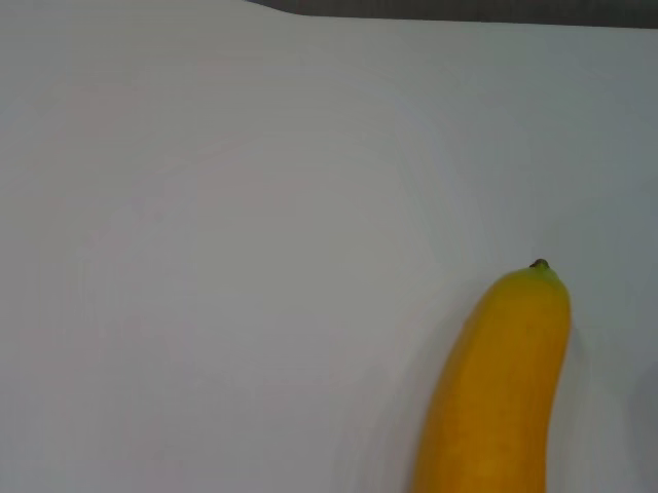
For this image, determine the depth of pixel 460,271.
0.287 m
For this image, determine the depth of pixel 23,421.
0.209 m
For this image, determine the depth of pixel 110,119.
0.344 m
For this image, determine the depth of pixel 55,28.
0.415 m
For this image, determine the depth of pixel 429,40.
0.462 m
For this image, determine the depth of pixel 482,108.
0.398 m
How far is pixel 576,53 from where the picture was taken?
0.470 m
